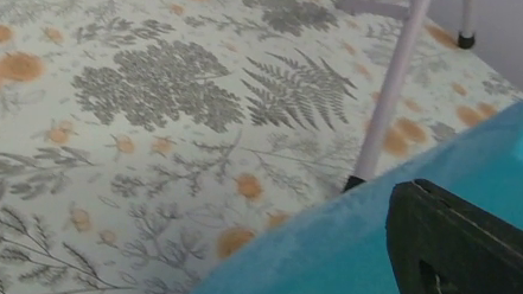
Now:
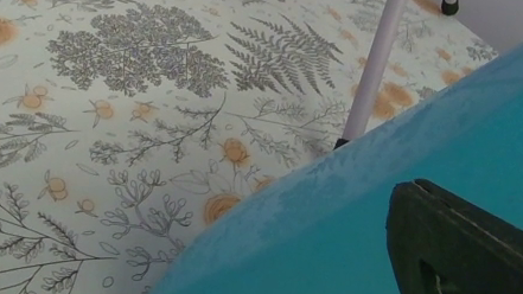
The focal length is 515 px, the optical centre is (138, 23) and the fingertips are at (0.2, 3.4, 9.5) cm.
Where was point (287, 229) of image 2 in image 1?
[303, 266]
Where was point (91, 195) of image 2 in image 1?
[112, 226]
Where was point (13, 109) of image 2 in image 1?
[40, 143]
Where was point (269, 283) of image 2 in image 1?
out of view
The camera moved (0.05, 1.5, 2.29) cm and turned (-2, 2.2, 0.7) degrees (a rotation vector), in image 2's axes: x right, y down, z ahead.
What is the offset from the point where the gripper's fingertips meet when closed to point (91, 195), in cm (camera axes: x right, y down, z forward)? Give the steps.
In image 1: (112, 226)
Lens distortion: small, but the point shifts too little to triangulate reliably
Estimated depth ≈ 28.4 cm
Right of the camera = (x - centre x) × depth / focal length = (91 - 138) × 28.4 / 515 = -2.6 cm
Down from the camera = (y - centre y) × depth / focal length = (195 - 23) × 28.4 / 515 = 9.5 cm
From the fingertips = (right, down, depth) - fingertips = (-2.6, 9.5, 28.4) - (0.2, 3.4, 9.5) = (-2.8, 6.1, 18.9) cm
Between the fingers? no
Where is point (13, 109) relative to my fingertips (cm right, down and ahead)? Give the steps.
In image 1: (40, 143)
Lens distortion: small
Corrected for the turn = (40, 143) rotated by (2, -2.2, -0.7) degrees = (22, 126)
Shift in y = 126 - 109 = 17 px
Pixels from centre = 126 - 23 = 103 px
Depth = (focal length × move down - pixels from centre × move ahead) / shift = (515 × 1.5 - 103 × 2.29) / 17 = (772.5 - 235.87) / 17 = 536.63 / 17 = 31.6 cm
Right of the camera = (x - centre x) × depth / focal length = (13 - 138) × 31.6 / 515 = -7.7 cm
Down from the camera = (y - centre y) × depth / focal length = (109 - 23) × 31.6 / 515 = 5.3 cm
From the fingertips = (right, down, depth) - fingertips = (-7.7, 5.3, 31.6) - (0.2, 3.4, 9.5) = (-7.9, 1.9, 22.1) cm
Between the fingers? no
